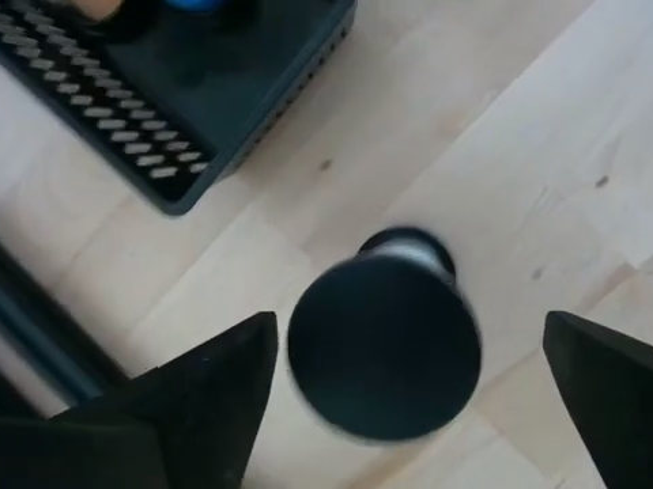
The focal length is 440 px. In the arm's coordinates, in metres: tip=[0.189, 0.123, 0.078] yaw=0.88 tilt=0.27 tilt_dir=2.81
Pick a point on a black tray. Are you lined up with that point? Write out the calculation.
Black tray: pixel (172, 97)
Where the gripper would land: (408, 326)
Error right in the picture ≈ -0.107 m
Error up in the picture ≈ 0.079 m
Picture right, in the arm's axes = (cos(yaw), sin(yaw)) = (cos(0.88), sin(0.88)) = (0.637, 0.771)
Picture up, in the arm's axes = (-sin(yaw), cos(yaw)) = (-0.771, 0.637)
Move = error right * picture right + error up * picture up = -0.107 * (0.637, 0.771) + 0.079 * (-0.771, 0.637) = (-0.129, -0.032) m
Target = tip + move = (0.189, 0.123) + (-0.129, -0.032) = (0.060, 0.091) m
Distance to move = sqrt((-0.129)^2 + (-0.032)^2) = 0.133 m
Lined up (within 0.02 m)? 0.133 >= 0.02, so no
